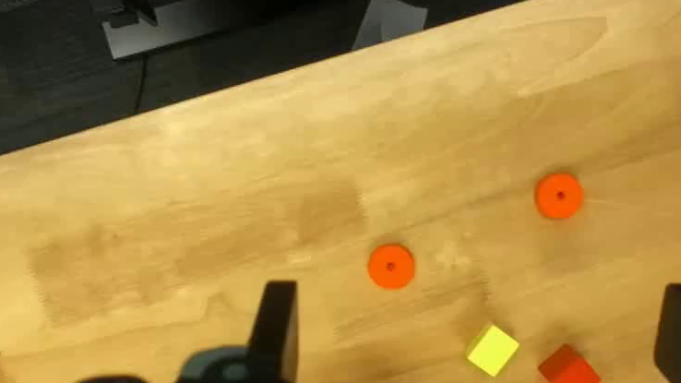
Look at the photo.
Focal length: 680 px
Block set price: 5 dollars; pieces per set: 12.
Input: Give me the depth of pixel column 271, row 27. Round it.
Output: approx. 49 in
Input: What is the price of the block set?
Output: 5 dollars
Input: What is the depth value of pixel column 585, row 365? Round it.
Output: approx. 21 in
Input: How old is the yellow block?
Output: The photo can't show how old the yellow block is.
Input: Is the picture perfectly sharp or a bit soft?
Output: A bit soft
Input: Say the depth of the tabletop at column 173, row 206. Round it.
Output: approx. 21 in
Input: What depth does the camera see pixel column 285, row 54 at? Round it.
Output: approx. 50 in
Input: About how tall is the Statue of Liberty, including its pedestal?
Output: About 93 metres
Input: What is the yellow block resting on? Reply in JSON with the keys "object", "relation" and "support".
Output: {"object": "yellow block", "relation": "on", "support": "wooden surface"}
